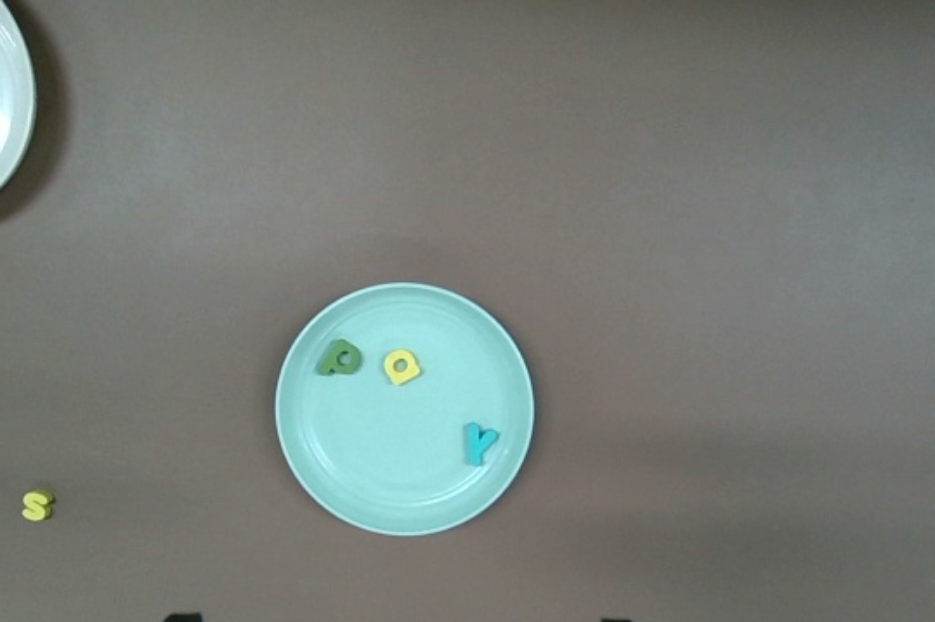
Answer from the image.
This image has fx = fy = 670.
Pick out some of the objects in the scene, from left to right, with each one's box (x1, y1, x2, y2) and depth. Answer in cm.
turquoise plate: [276, 282, 534, 535]; 54.0 cm
green letter: [316, 340, 363, 376]; 53.0 cm
yellow letter: [383, 348, 422, 386]; 53.3 cm
blue letter: [465, 423, 500, 466]; 53.8 cm

